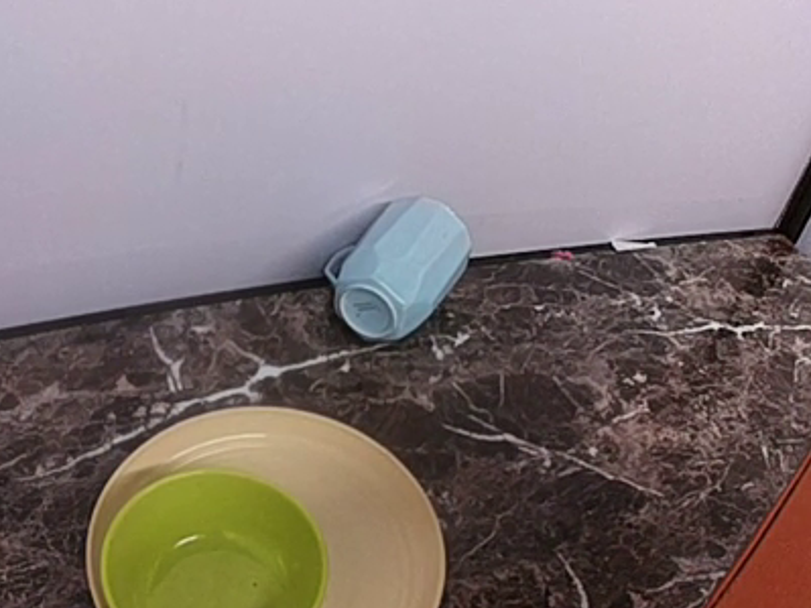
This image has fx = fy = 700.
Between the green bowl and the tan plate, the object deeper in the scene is the tan plate.
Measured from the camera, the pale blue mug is 498 millimeters away.
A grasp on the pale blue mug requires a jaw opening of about 76 millimeters.
